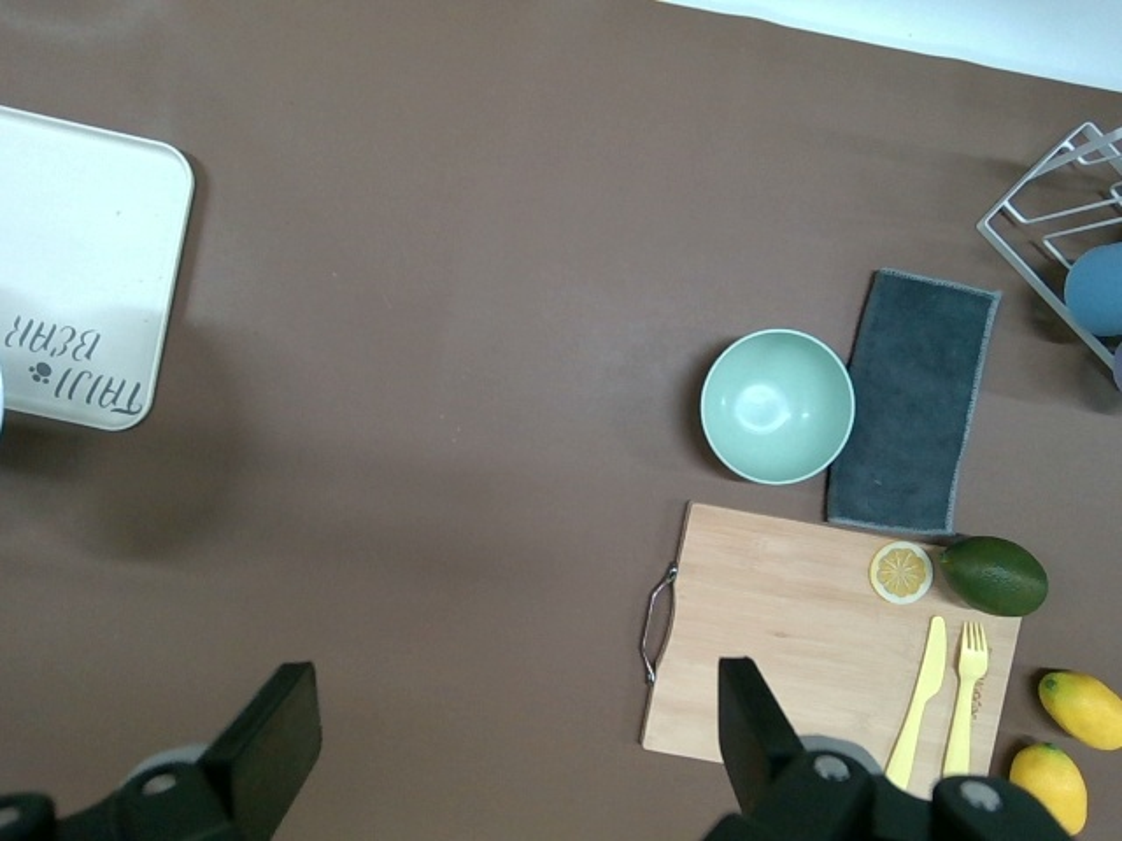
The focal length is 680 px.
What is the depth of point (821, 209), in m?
0.625
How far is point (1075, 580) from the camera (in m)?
0.641
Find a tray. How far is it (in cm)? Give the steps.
Pixel: (95, 200)
Opposite edges: (45, 416), (100, 130)
Apparent span = √((100 - 45)² + (416 - 130)²) = 291 px
Real span ≈ 26.5 cm
Distance from the camera = focal length · real span / apparent span = 680 · 26.5 / 291 = 61.9 cm
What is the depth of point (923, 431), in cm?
63.1
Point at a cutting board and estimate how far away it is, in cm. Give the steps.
Pixel: (774, 591)
Opposite edges: (669, 625), (1005, 687)
Apparent span = √((1005 - 669)² + (687 - 625)²) = 342 px
Real span ≈ 32.6 cm
Distance from the camera = focal length · real span / apparent span = 680 · 32.6 / 342 = 64.8 cm
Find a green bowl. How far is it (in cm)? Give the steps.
Pixel: (777, 395)
Opposite edges: (702, 406), (854, 406)
Apparent span = 854 - 702 = 152 px
Real span ≈ 13.1 cm
Distance from the camera = focal length · real span / apparent span = 680 · 13.1 / 152 = 58.6 cm
